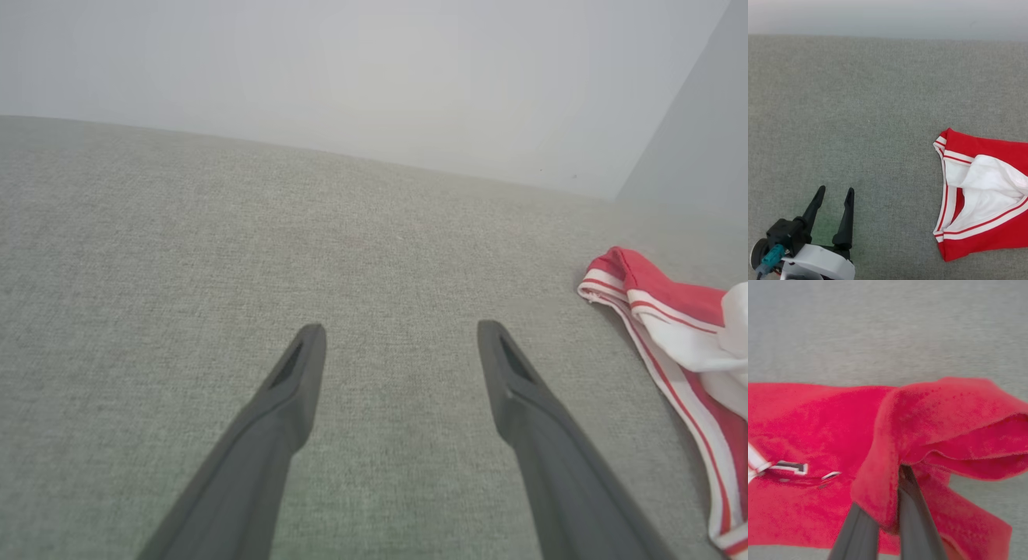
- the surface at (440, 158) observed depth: 59 cm.
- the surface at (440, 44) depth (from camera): 49 cm.
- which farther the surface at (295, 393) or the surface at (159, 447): The surface at (159, 447).
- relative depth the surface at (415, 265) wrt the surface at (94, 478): 10 cm.
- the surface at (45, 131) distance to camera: 33 cm.
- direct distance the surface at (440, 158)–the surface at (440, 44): 16 cm.
